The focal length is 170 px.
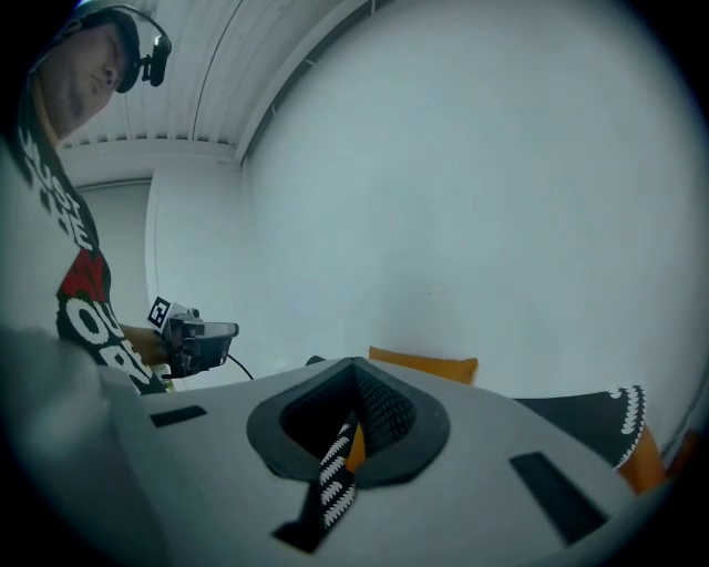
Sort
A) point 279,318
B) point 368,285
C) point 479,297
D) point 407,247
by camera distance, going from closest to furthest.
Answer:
point 479,297 < point 407,247 < point 368,285 < point 279,318

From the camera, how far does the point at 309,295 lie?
842 millimetres

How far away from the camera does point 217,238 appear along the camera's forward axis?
1.23 metres

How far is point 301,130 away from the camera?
741 mm

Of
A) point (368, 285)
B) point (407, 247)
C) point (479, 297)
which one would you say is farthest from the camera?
point (368, 285)

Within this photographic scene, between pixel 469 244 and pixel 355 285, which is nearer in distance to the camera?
pixel 469 244

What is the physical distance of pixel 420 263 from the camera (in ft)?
1.53

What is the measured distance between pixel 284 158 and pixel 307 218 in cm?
53.6

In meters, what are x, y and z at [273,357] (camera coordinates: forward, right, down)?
(1.397, -0.778, 0.705)

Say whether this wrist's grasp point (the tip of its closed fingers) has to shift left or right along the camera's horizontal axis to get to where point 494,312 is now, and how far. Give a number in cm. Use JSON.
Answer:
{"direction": "right", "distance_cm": 35.8}

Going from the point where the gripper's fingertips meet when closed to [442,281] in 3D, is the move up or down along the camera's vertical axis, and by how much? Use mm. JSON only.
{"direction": "up", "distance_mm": 53}

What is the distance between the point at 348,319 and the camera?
688 mm

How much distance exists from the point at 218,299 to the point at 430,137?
5.595 feet

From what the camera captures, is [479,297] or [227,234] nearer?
[479,297]

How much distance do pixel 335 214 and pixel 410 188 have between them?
325mm

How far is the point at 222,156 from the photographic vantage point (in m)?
1.20

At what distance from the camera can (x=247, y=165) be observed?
4.415 feet

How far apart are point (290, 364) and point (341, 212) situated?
3.693ft

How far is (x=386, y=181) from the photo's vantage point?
1.625 feet

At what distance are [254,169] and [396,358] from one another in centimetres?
183.9

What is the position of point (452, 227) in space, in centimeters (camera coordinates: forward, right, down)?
(39.5, 25.4, -14.4)

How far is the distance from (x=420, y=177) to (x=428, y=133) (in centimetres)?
14.8

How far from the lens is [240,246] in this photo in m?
1.36

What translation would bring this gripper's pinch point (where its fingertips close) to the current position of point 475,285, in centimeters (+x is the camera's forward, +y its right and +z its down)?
(27.0, 31.3, -4.5)

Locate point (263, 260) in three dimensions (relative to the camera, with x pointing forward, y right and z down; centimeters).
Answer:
(121.8, -73.5, -16.7)

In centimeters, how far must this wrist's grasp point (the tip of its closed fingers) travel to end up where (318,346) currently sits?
82.6

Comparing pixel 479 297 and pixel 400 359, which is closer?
pixel 479 297
